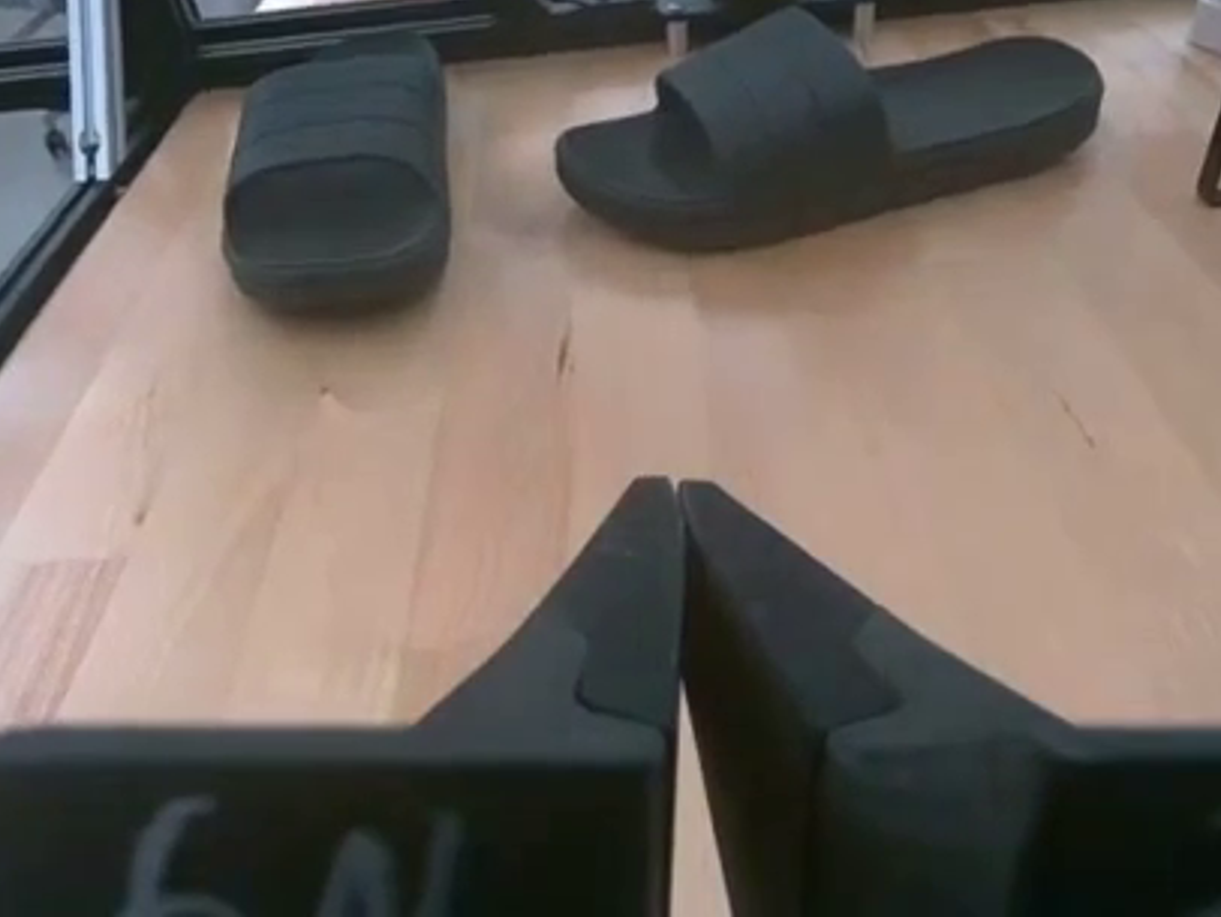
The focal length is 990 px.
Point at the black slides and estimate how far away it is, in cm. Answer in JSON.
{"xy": [341, 169], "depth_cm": 39.1}
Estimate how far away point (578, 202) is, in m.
0.42
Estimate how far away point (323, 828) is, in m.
0.04
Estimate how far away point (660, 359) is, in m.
0.36
